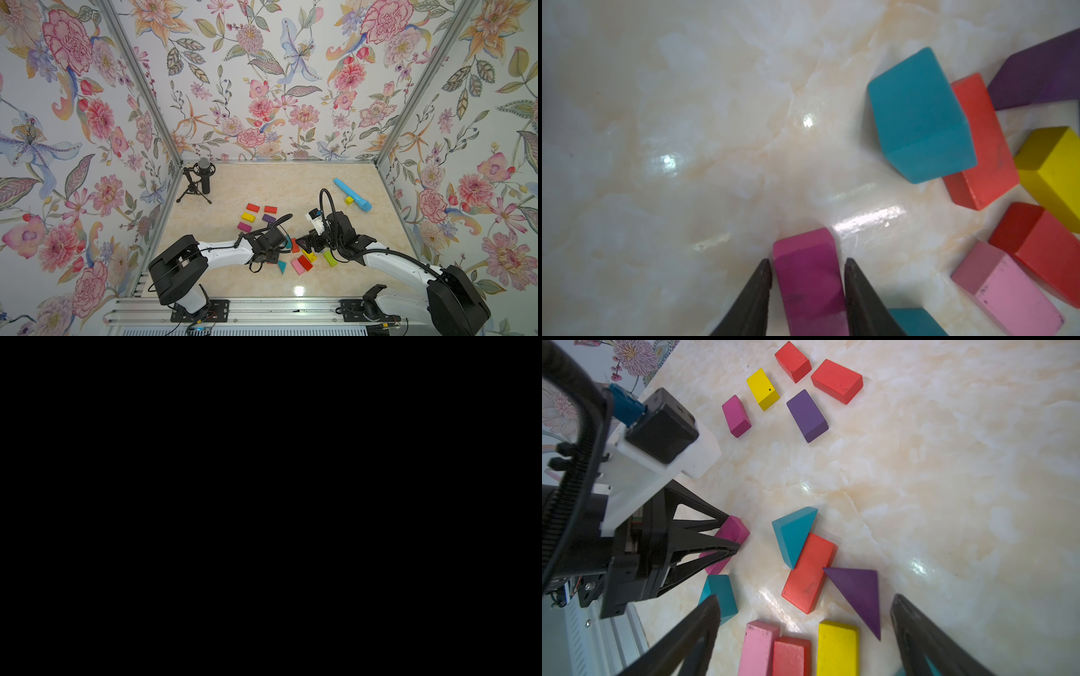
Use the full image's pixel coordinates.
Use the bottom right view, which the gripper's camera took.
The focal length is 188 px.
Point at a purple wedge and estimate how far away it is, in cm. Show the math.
Position in the image: (859, 593)
Endpoints: (850, 604), (878, 583)
Apparent span = √((878 - 850)² + (604 - 583)²) = 35 px
Physical span ≈ 2.4 cm
Distance = focal length × physical span / apparent span = 188 × 2.4 / 35 = 12.9 cm
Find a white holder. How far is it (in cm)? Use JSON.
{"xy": [637, 470], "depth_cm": 11.5}
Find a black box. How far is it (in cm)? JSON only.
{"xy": [661, 427], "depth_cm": 9.8}
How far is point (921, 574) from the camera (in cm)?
14.9
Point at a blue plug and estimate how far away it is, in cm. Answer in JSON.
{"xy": [625, 407], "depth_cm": 9.3}
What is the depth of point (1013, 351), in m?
0.173
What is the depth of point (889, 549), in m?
0.162
